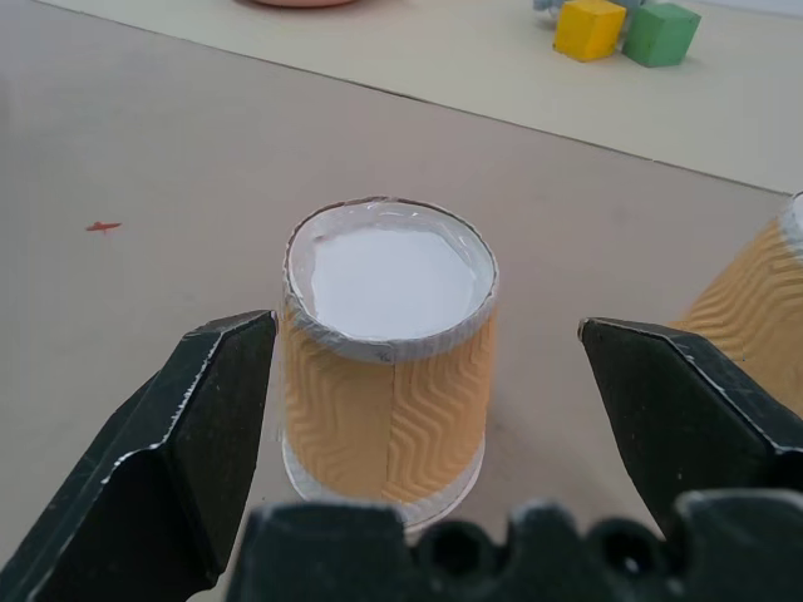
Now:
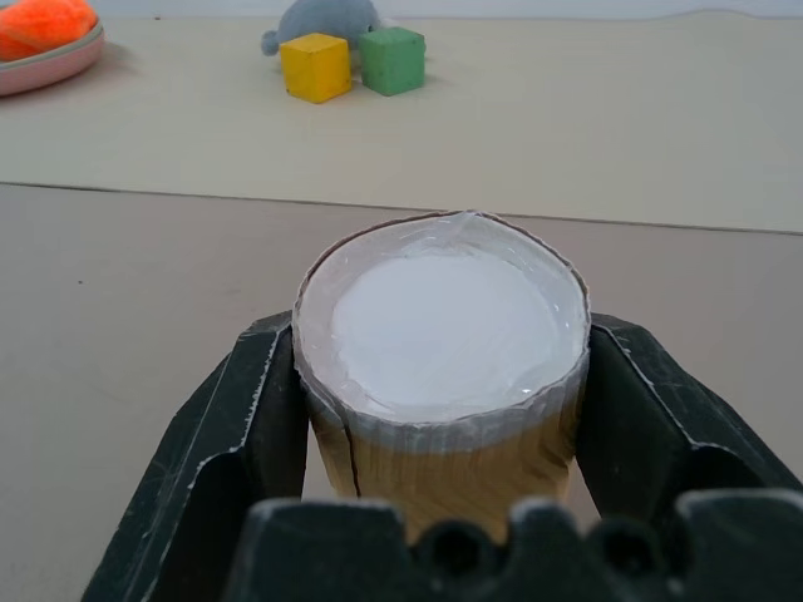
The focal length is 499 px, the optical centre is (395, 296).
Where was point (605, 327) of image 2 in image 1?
on the gripper
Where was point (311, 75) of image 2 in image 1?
[586, 36]
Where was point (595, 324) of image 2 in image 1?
on the gripper
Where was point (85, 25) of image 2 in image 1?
out of view
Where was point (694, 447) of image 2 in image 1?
on the gripper
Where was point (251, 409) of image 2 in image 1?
on the gripper
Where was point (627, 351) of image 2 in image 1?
on the gripper
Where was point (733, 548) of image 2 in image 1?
on the gripper
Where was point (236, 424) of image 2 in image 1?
on the gripper
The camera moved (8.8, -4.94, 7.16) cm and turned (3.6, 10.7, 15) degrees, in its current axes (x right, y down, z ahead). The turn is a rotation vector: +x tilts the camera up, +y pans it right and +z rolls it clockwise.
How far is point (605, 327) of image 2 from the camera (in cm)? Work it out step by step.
Match in image 1: it moves with the camera, so can't triangulate
Estimated depth ≈ 8.2 cm
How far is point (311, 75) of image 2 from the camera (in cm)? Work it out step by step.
Match in image 1: (586, 36)
Lens distortion: small
Corrected for the turn = (586, 36) rotated by (-3.6, -10.7, -15) degrees = (419, 58)
Disparity in x = 419 - 311 = 108 px
Pixels from centre = 419 - 395 = 24 px
Depth = (focal length · move right - pixels from centre · move ahead) / disparity = (499 · 8.8 - 24 · 7.16) / 108 = (4391.2 - 171.84) / 108 = 4219.36 / 108 = 39.1 cm
